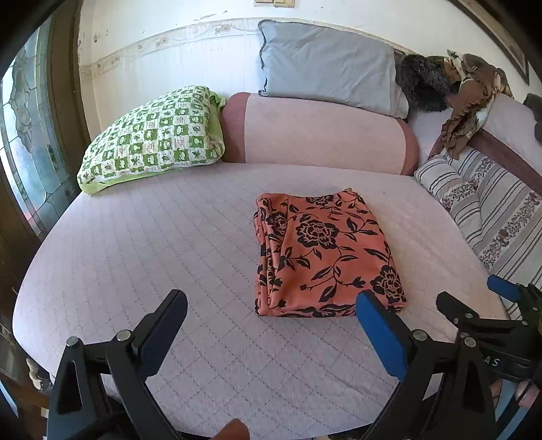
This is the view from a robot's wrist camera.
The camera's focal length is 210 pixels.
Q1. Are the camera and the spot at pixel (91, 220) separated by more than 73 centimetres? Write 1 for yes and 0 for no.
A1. 0

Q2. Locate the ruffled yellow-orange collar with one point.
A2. Not visible.

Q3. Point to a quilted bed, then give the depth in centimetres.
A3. (136, 237), 38.3 centimetres

